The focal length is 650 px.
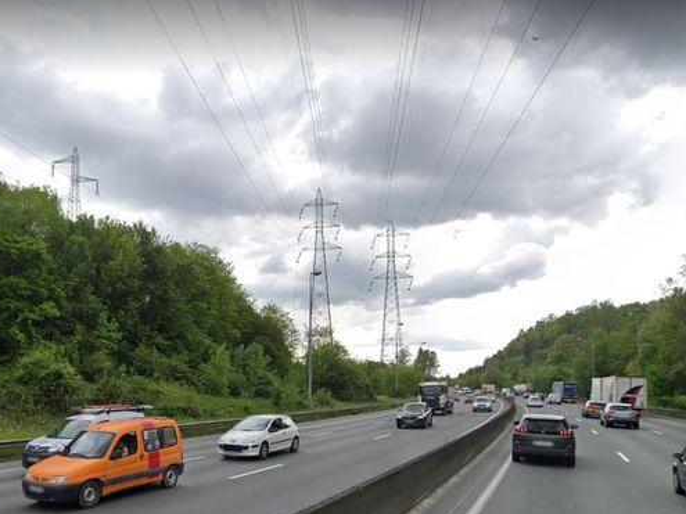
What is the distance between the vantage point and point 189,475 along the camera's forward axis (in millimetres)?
17172

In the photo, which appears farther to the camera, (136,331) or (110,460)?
(136,331)

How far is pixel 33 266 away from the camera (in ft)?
147

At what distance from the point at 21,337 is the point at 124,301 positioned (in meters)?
17.1

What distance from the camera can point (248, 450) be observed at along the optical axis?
2089 centimetres

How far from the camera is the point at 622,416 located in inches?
1440

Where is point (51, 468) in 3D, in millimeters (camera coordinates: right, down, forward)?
(-5490, 4008, 12572)

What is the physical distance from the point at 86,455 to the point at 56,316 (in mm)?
36522

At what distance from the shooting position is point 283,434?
2307cm

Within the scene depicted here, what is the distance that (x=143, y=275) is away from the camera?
6103 centimetres

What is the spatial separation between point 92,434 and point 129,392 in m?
26.3

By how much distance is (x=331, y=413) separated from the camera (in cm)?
5404

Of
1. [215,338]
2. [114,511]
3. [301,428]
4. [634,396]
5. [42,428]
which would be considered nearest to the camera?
[114,511]

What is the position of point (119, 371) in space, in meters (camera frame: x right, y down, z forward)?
(-14.19, 7.33, 42.26)

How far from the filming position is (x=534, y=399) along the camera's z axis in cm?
7307

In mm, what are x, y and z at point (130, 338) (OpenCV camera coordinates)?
(-18400, 7118, 57684)

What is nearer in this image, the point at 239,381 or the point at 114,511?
the point at 114,511

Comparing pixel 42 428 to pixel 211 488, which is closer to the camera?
pixel 211 488

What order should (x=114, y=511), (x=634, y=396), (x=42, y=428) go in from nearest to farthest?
1. (x=114, y=511)
2. (x=42, y=428)
3. (x=634, y=396)

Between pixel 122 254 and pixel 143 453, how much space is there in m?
45.8

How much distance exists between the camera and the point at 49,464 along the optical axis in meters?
12.7

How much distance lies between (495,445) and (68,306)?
3394 centimetres

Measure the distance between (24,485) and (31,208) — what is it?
3945 cm
